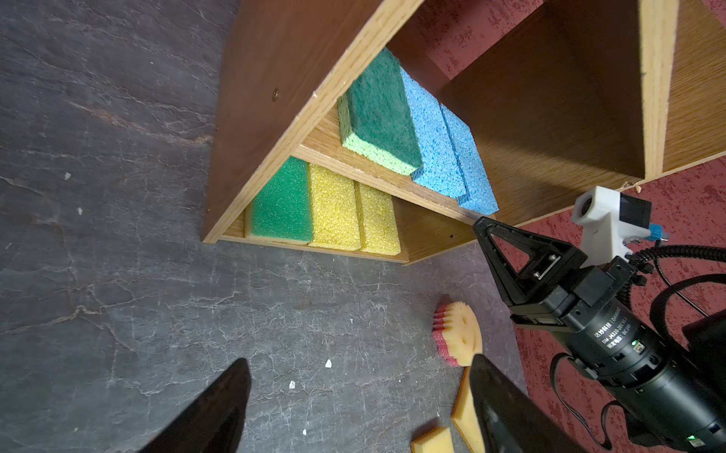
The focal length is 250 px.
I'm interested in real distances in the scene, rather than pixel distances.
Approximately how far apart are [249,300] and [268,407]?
97 millimetres

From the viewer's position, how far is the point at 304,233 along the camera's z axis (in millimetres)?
291

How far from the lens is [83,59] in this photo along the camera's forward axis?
0.240m

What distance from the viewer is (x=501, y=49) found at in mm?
375

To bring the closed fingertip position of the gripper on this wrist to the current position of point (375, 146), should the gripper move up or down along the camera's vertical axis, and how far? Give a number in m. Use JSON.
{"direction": "up", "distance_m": 0.102}

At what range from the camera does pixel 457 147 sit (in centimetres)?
29.1

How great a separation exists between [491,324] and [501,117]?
45.9 centimetres

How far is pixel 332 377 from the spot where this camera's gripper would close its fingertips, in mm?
238

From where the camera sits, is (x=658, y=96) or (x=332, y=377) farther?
(x=332, y=377)

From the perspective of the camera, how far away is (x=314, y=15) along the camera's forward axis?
5.21 inches

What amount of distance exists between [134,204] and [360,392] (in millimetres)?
306

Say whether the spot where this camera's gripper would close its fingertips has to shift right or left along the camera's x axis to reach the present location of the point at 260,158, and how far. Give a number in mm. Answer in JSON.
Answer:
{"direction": "left", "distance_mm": 62}

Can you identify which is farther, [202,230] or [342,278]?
[342,278]

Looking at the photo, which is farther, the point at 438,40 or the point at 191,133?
the point at 438,40

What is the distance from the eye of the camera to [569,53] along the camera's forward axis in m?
0.310

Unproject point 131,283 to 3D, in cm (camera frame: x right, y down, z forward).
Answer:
(-18.6, 4.5, 20.9)

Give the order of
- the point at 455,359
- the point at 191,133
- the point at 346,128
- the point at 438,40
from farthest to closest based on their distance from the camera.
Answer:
the point at 438,40
the point at 455,359
the point at 191,133
the point at 346,128

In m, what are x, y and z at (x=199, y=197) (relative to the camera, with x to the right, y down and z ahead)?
(-0.168, -0.027, 0.268)

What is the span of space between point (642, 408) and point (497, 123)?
0.319 meters

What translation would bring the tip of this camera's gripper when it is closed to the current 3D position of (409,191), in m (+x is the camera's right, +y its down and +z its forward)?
(0.042, -0.077, 0.122)

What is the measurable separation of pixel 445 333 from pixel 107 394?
0.415 meters

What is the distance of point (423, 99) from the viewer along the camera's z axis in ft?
0.913

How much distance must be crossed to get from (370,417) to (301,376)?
0.359 ft

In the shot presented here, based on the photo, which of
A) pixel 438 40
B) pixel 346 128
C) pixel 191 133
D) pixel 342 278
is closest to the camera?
pixel 346 128

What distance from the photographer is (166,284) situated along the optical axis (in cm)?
22.4

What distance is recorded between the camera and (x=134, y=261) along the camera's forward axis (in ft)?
0.704

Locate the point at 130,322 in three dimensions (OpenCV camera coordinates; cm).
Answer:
(-18.0, 7.1, 20.0)
